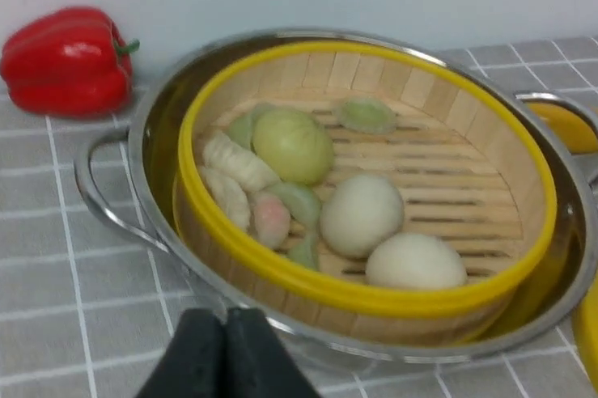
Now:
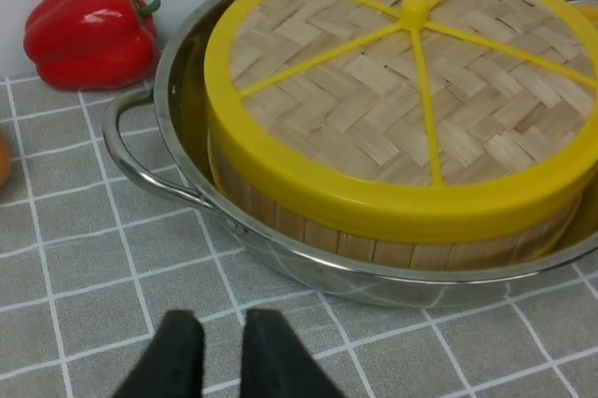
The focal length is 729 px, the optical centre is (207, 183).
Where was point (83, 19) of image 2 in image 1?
[63, 50]
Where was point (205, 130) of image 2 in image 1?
[172, 175]
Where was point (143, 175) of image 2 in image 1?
[107, 212]
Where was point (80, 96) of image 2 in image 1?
[48, 121]
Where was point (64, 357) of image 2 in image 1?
out of view
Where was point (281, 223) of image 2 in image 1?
[230, 274]
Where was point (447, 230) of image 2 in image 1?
[385, 301]
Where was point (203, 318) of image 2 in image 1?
[141, 357]
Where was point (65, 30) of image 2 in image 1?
[42, 58]
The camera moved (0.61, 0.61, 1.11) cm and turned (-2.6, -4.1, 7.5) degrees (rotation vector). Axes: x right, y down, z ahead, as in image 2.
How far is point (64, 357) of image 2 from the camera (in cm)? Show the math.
In image 1: out of view, so can't triangulate
Depth by eye ≈ 37.0 cm
